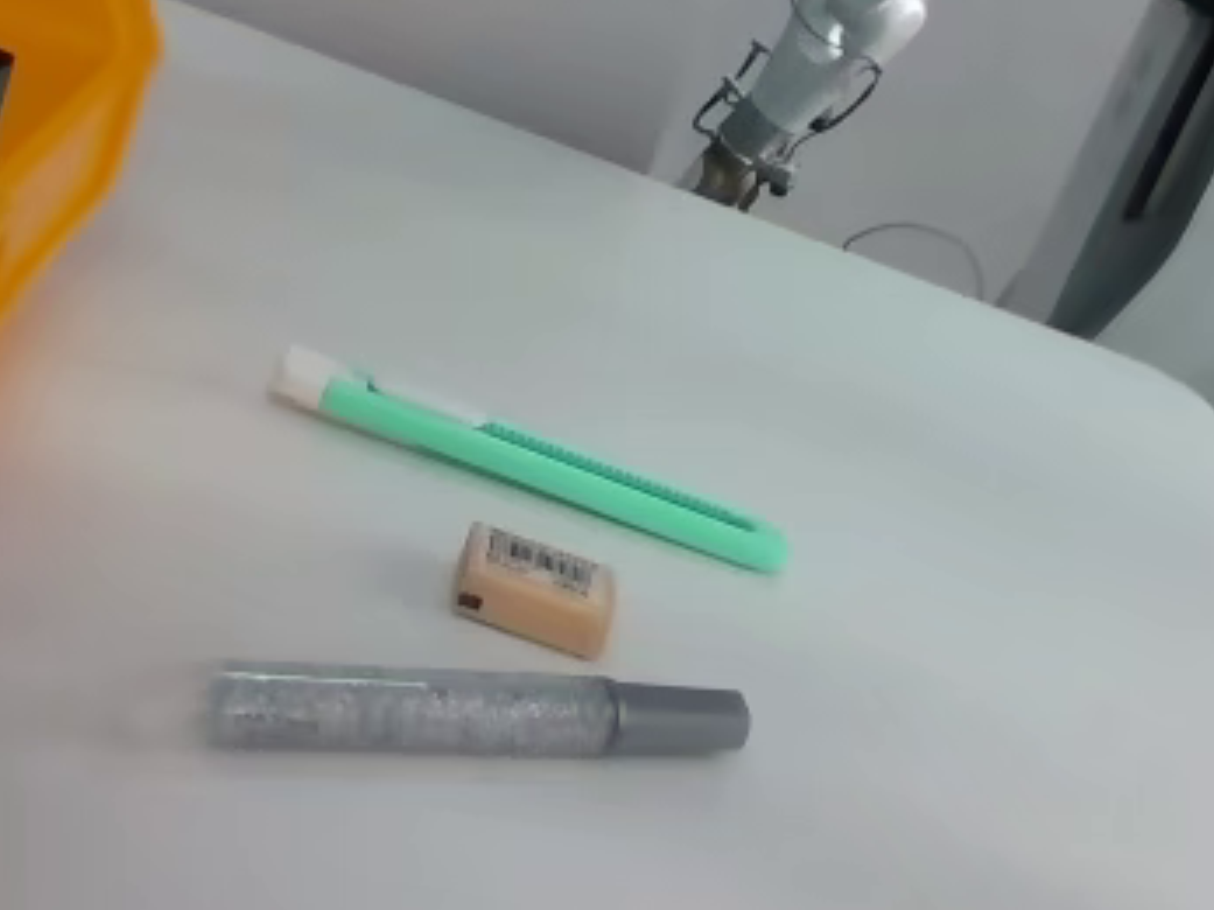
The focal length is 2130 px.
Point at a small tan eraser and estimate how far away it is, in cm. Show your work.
Location: (530, 589)
Edge pixels: (458, 565), (610, 618)
Span in pixels = sqrt((610 - 458)^2 + (618 - 565)^2) = 161 px
Actual span ≈ 3.3 cm
Depth = focal length * actual span / span in pixels = 2130 * 3.3 / 161 = 43.7 cm
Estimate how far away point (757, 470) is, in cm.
55.7
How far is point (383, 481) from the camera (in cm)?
48.2
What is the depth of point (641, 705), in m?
0.407
